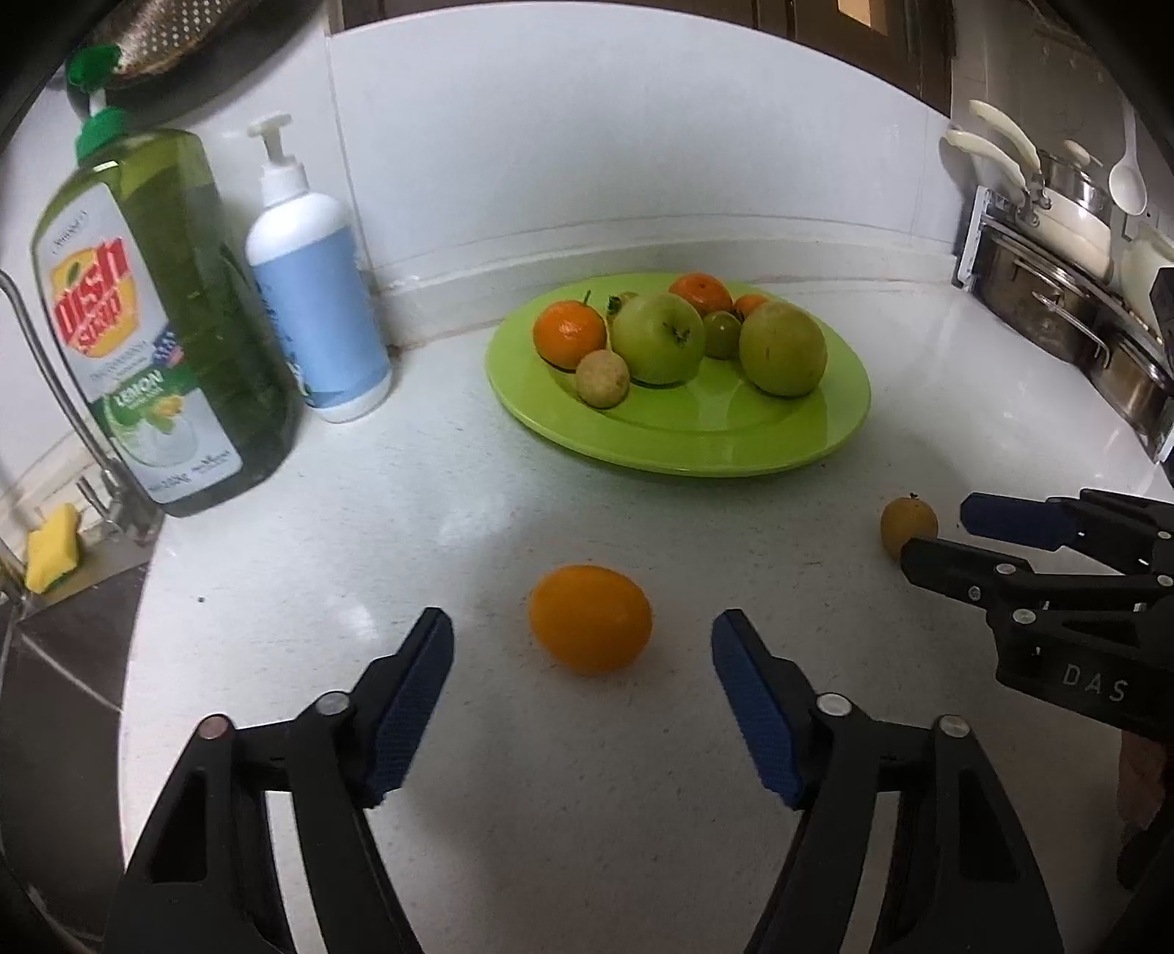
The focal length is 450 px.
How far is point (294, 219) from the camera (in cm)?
15.6
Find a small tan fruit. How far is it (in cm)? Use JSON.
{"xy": [907, 518], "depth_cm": 14.6}
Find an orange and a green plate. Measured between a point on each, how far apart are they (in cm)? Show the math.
Orange: pixel (588, 614), depth ~ 12.5 cm
Green plate: pixel (711, 425), depth ~ 21.2 cm
Difference across the image ~ 9.2 cm
Depth difference = 21.2 - 12.5 = 8.7 cm
Distance = sqrt(difference across the image**2 + depth difference**2) = sqrt(9.2**2 + 8.7**2) = 12.7 cm
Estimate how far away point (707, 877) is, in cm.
9.1
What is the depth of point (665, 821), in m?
0.104
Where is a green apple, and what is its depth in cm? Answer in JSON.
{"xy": [658, 332], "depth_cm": 20.6}
